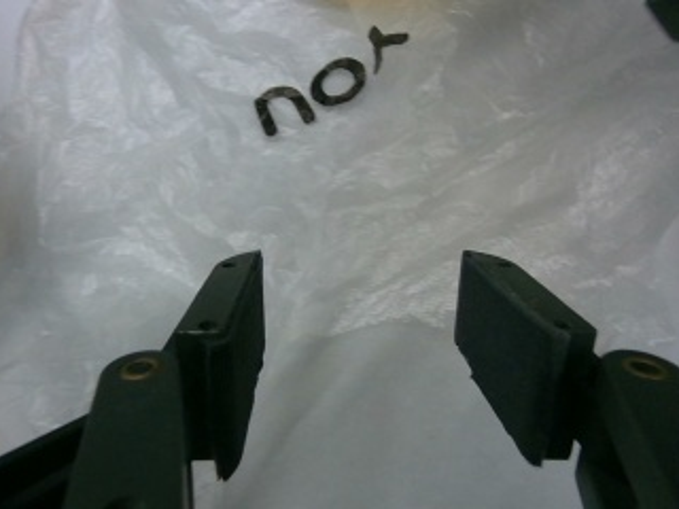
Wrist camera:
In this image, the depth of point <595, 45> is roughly 7.9 inches.
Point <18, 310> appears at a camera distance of 7.2 inches.
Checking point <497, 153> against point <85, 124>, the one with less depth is point <497, 153>.
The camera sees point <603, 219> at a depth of 6.6 inches.
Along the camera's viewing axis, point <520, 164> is 7.1 inches out.
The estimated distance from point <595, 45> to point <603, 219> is 3.4 inches.
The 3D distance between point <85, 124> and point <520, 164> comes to 8.0 inches.
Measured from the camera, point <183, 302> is 6.9 inches away.
